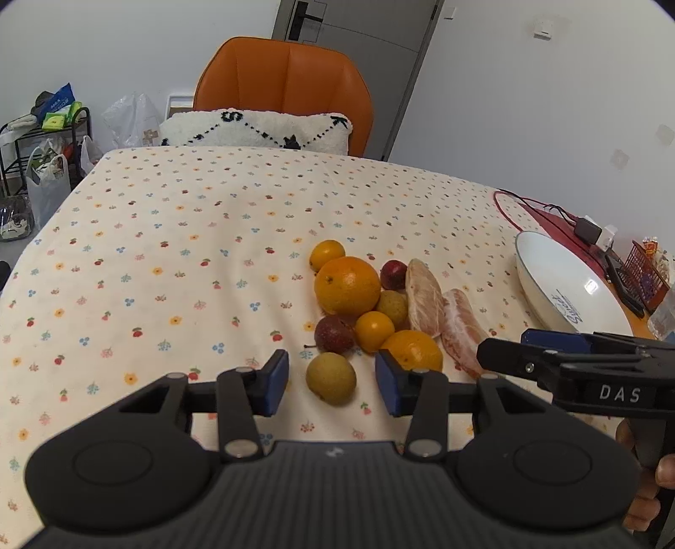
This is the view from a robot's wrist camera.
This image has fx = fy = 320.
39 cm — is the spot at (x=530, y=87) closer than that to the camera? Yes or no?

No

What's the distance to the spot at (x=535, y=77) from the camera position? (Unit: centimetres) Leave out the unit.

83.4

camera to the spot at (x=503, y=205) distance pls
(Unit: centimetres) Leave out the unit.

50.5

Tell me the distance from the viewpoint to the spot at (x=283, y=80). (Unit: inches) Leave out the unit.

27.8

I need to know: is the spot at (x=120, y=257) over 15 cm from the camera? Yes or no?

Yes

